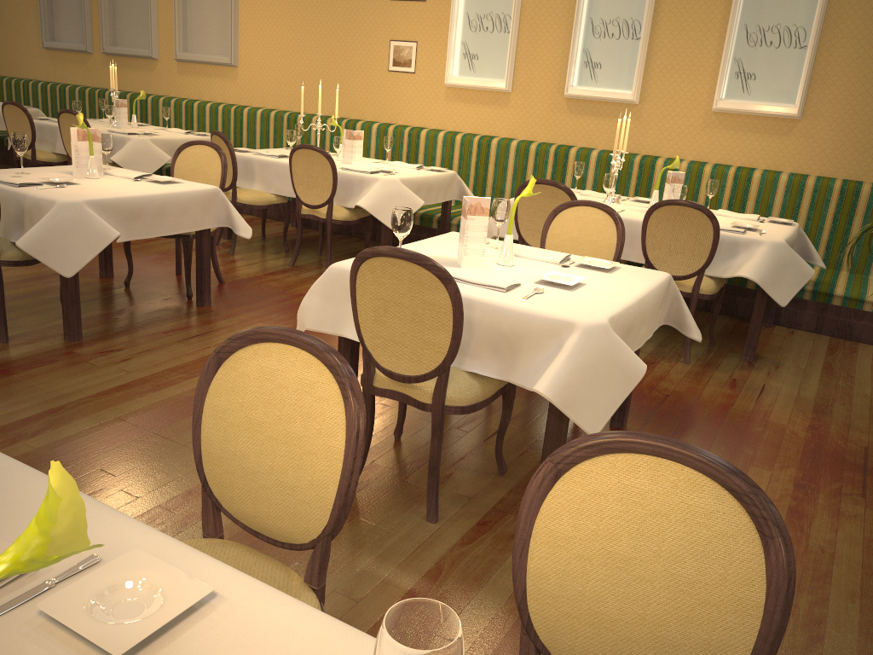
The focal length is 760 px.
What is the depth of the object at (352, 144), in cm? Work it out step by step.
Edges: (354, 130), (351, 165)
True size ≈ 28.7 cm
Size in pixels = √((354 − 351)² + (165 − 130)²) = 35 px
Distance = focal length × true size ÷ size in pixels = 760 × 28.7 ÷ 35 = 623.2 cm
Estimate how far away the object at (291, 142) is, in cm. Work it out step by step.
Edges: (291, 129), (291, 152)
True size ≈ 18.7 cm
Size in pixels = 152 − 129 = 23 px
Distance = focal length × true size ÷ size in pixels = 760 × 18.7 ÷ 23 = 617.9 cm
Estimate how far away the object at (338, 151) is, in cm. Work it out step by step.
Edges: (338, 135), (337, 164)
True size ≈ 22.7 cm
Size in pixels = √((338 − 337)² + (164 − 135)²) = 29 px
Distance = focal length × true size ÷ size in pixels = 760 × 22.7 ÷ 29 = 594.9 cm
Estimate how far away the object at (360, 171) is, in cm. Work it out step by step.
Edges: (340, 169), (380, 172)
True size ≈ 30.8 cm
Size in pixels = √((380 − 340)² + (172 − 169)²) = 40 px
Distance = focal length × true size ÷ size in pixels = 760 × 30.8 ÷ 40 = 585.2 cm
